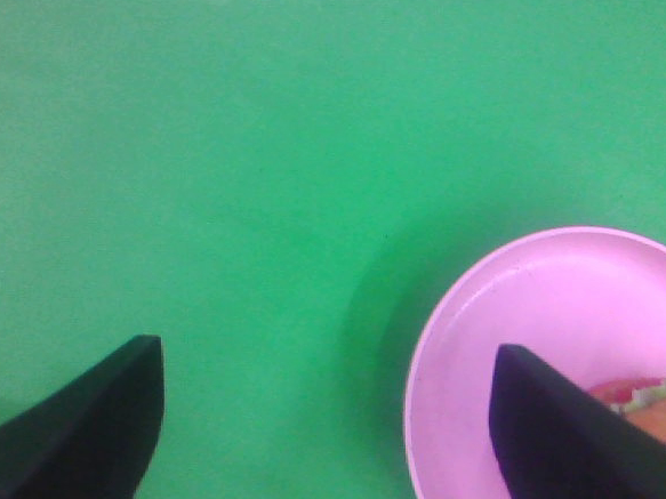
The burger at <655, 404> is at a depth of 26.3 centimeters.
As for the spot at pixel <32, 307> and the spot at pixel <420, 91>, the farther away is the spot at pixel <420, 91>.
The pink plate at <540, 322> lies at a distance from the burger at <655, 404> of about 7.0 centimeters.
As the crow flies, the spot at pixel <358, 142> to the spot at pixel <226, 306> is 12.1 centimeters.
